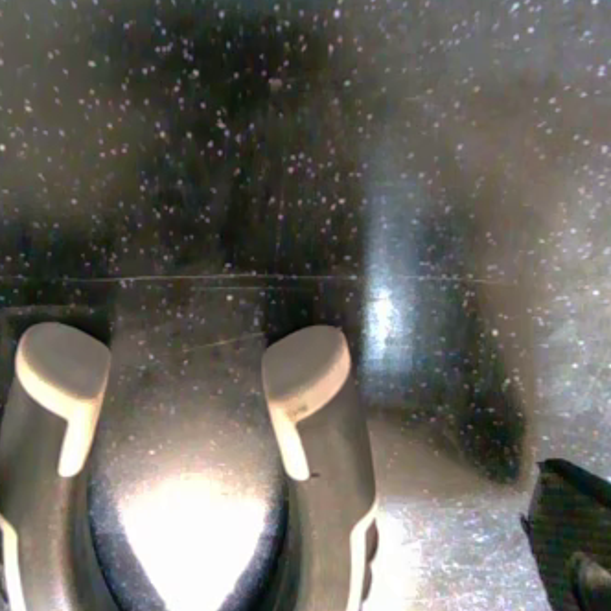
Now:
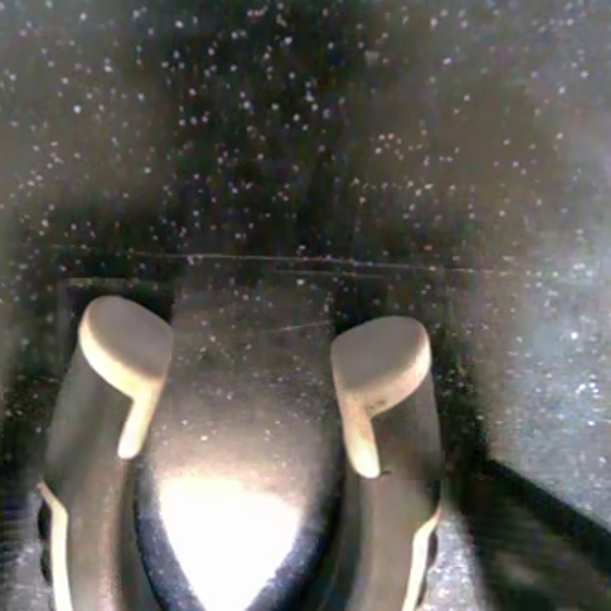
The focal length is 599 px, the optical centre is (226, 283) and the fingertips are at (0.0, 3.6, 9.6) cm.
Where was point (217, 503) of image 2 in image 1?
[173, 514]
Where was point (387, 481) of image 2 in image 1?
[317, 482]
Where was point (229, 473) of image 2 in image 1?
[179, 485]
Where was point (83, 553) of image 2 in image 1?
[36, 570]
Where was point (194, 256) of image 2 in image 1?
[126, 279]
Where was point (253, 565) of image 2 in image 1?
[213, 572]
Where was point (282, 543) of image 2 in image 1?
[238, 549]
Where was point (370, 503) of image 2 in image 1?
[306, 504]
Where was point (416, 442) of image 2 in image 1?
[346, 444]
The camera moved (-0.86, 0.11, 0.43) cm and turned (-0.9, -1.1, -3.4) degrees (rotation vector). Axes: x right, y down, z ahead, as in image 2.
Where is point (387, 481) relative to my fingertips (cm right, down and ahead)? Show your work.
In image 1: (317, 482)
Lens distortion: small
With the camera's turn undone = (317, 482) rotated by (0.9, 1.1, 3.4) degrees = (317, 478)
Shift in x = 317 − 387 = -70 px
Pixels from centre = 317 − 226 = 91 px
Depth = (focal length × move right − pixels from centre × move ahead) / shift = (599 × (-0.86) − 91 × 0.43) / (-70) = (-515.14 − 39.13) / (-70) = -554.27 / (-70) = 7.9 cm
Right of the camera = (x − centre x) × depth / focal length = (387 − 226) × 7.9 / 599 = 2.1 cm
Down from the camera = (y − centre y) × depth / focal length = (481 − 283) × 7.9 / 599 = 2.6 cm
From the fingertips = (right, down, depth) − fingertips = (2.1, 2.6, 7.9) − (0.0, 3.6, 9.6) = (2.1, -1.0, -1.7) cm
Between the fingers? maybe
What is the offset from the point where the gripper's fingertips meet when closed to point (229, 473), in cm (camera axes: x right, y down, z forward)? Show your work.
In image 1: (179, 485)
Lens distortion: small
With the camera's turn undone = (179, 485) rotated by (0.9, 1.1, 3.4) degrees = (179, 472)
Shift in x = 179 − 229 = -50 px
Pixels from centre = 179 − 226 = -47 px
Depth = (focal length × move right − pixels from centre × move ahead) / shift = (599 × (-0.86) − (-47) × 0.43) / (-50) = (-515.14 − (-20.21)) / (-50) = -494.93 / (-50) = 9.9 cm
Right of the camera = (x − centre x) × depth / focal length = (229 − 226) × 9.9 / 599 = 0.0 cm
Down from the camera = (y − centre y) × depth / focal length = (473 − 283) × 9.9 / 599 = 3.1 cm
From the fingertips = (right, down, depth) − fingertips = (0.0, 3.1, 9.9) − (0.0, 3.6, 9.6) = (0.0, -0.5, 0.3) cm
Between the fingers? yes
